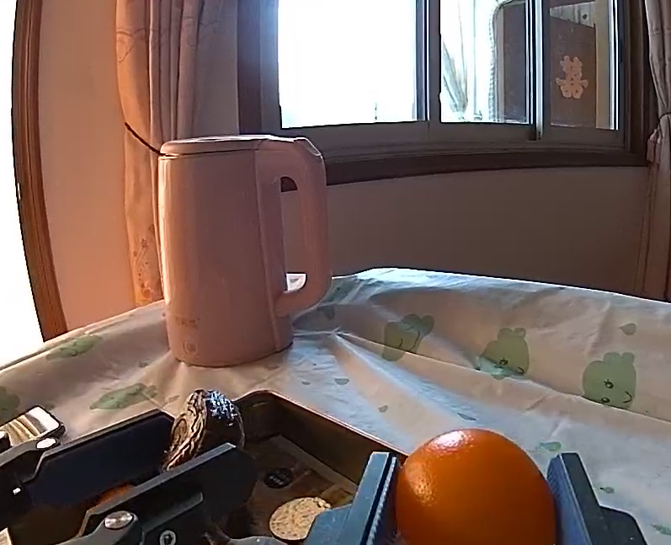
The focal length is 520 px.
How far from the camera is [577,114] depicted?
1936mm

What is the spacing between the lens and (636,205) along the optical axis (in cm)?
199.7

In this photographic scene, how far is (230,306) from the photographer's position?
49.2cm

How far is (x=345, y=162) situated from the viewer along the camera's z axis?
1351 millimetres

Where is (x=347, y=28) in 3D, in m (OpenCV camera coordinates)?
(-0.002, -0.705, 1.387)

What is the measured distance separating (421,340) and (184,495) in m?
0.35

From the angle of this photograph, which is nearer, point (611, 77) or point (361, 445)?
point (361, 445)

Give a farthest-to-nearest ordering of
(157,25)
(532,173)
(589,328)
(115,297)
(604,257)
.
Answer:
(604,257), (532,173), (115,297), (157,25), (589,328)

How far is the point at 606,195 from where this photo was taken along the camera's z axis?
189.0 centimetres

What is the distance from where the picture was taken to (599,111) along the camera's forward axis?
6.576 ft

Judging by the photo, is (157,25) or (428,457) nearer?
(428,457)

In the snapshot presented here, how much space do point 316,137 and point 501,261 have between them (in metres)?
0.76

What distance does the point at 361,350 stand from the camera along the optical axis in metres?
0.47

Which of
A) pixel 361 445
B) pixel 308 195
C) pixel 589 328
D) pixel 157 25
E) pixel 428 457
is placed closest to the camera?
pixel 428 457

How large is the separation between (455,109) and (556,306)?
135.8 cm

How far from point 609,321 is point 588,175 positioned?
167.8 centimetres

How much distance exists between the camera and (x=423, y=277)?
0.52 metres

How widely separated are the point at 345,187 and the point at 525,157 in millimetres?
692

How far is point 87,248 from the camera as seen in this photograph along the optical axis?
3.538 feet

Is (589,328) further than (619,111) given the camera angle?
No

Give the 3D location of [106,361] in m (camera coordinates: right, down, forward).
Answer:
(-0.249, 0.085, 0.509)

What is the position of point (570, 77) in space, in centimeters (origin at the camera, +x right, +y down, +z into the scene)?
(91.4, -83.4, 187.2)

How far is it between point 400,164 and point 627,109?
50.10 inches
